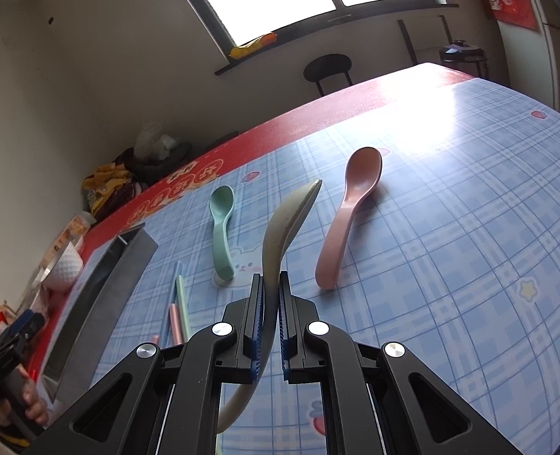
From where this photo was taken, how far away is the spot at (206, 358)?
61 millimetres.
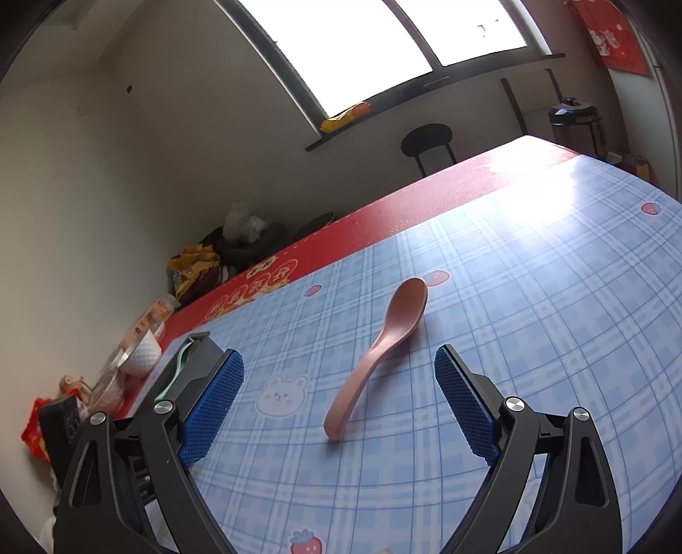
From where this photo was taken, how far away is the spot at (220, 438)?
221 millimetres.
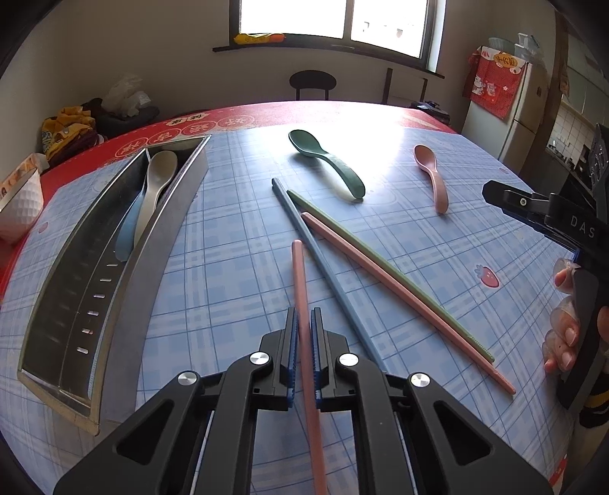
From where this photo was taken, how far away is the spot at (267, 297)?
146 millimetres.
